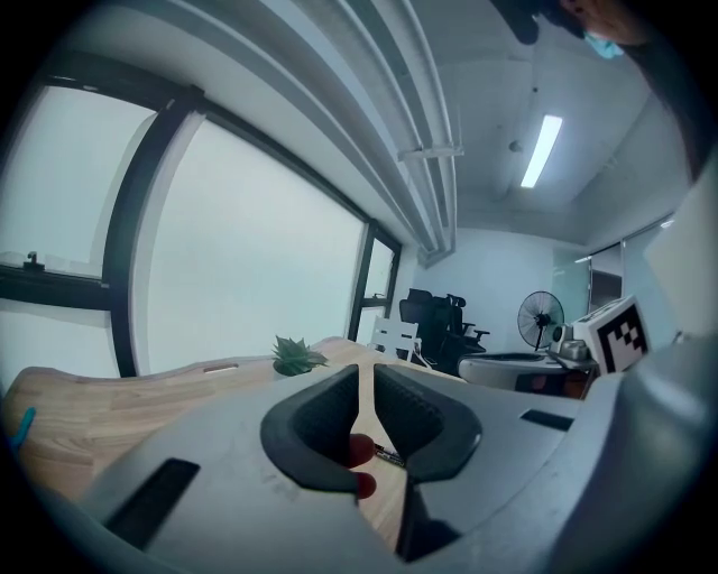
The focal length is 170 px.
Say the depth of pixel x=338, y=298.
1.56 m

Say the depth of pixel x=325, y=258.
1.34 m

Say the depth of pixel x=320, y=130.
0.63 m

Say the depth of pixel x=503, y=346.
2.36 m

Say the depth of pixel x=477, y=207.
2.75 m

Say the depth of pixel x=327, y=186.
1.12 m

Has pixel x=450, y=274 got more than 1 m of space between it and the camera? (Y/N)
Y

